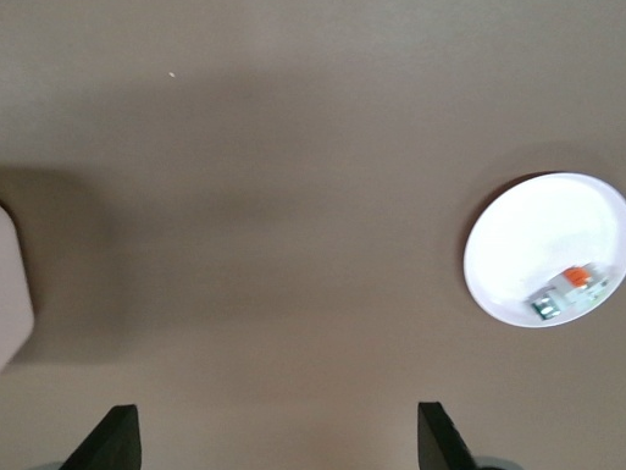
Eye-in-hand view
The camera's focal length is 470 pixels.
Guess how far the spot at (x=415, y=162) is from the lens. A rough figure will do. Approximately 50 centimetres
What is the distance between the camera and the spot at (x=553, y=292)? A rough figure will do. Approximately 54 centimetres
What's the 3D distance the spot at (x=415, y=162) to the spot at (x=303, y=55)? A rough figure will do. Approximately 16 centimetres
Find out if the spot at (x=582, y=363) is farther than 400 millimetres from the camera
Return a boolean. True
